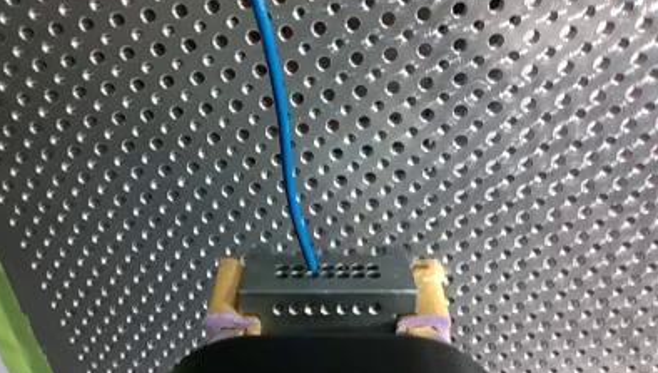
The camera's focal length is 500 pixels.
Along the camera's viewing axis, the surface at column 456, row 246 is 360 millimeters out.
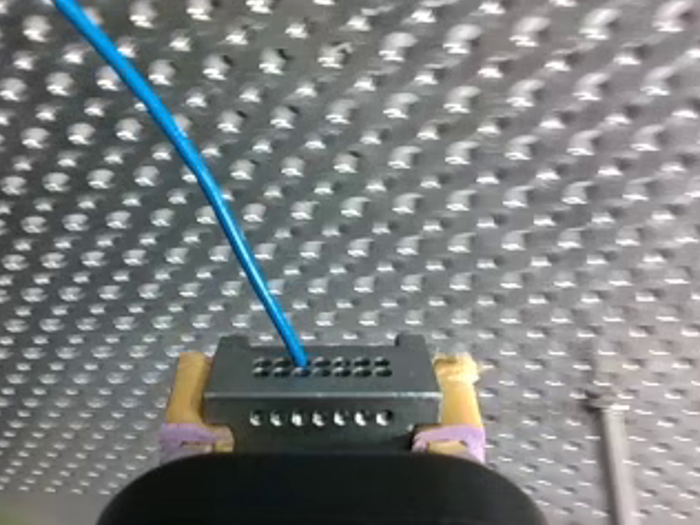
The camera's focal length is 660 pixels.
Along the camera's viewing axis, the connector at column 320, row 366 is 122 millimeters out.
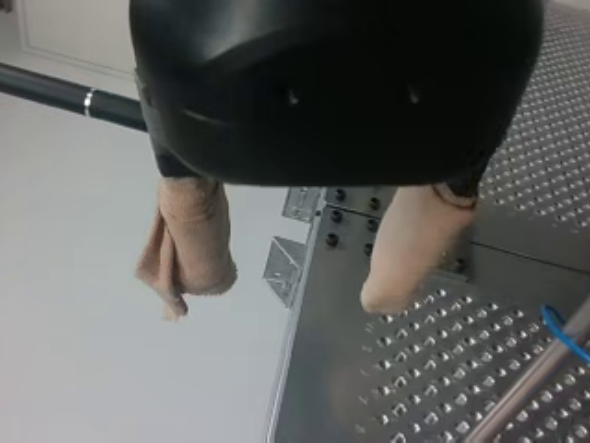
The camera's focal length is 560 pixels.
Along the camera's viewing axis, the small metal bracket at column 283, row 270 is 468 millimeters out.
